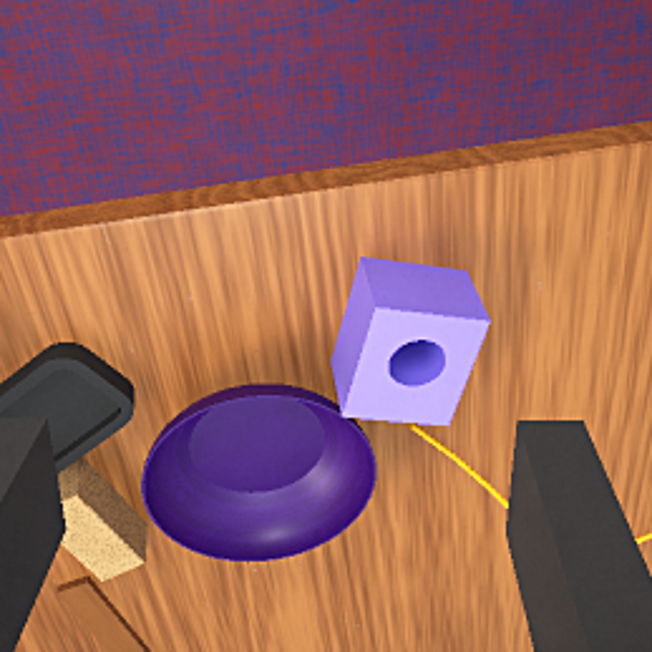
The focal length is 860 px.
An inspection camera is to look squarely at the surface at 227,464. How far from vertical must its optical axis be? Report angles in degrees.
about 0 deg

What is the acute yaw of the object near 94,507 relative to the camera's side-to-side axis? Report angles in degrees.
about 64 deg

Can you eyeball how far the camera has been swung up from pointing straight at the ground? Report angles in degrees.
about 37 deg

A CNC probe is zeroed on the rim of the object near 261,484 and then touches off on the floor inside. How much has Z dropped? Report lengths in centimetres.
about 3.6 centimeters

